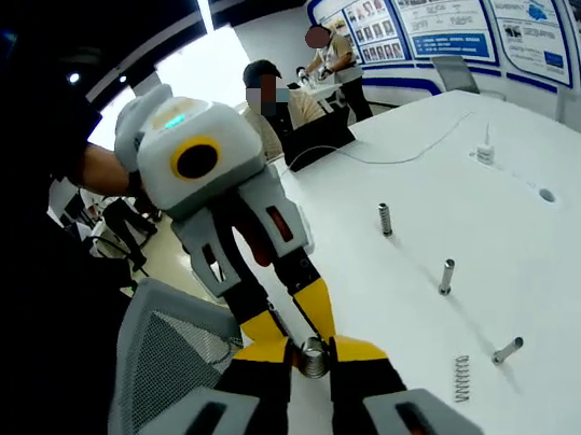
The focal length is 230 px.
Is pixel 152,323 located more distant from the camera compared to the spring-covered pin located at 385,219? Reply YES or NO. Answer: NO
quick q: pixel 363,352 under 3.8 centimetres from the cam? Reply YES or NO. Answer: NO
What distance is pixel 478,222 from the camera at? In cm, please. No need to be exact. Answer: 27 centimetres
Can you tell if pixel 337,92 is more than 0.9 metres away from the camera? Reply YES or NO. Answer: YES
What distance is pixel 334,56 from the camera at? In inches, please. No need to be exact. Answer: 72 inches
